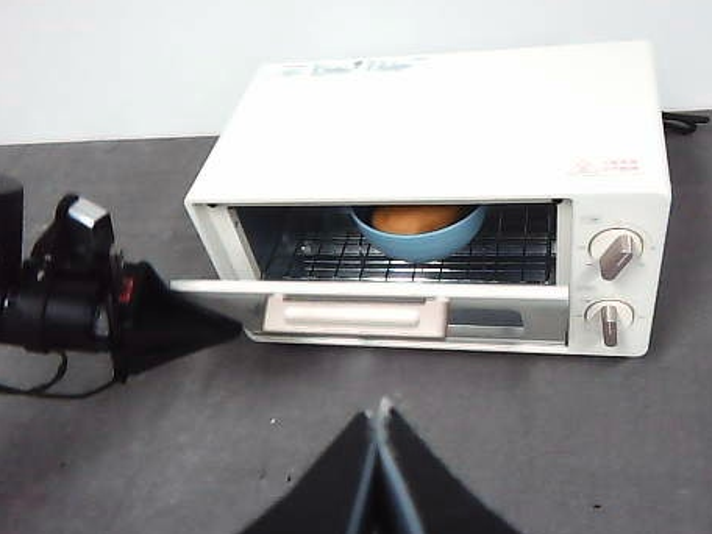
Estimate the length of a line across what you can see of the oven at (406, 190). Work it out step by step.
Actual size ≈ 35.3 cm
Endpoints: (193, 182), (671, 202)
Apparent size = √((671 - 193)² + (202 - 182)²) = 478 px
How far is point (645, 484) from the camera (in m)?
0.545
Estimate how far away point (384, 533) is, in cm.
11.0
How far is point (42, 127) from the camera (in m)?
1.016
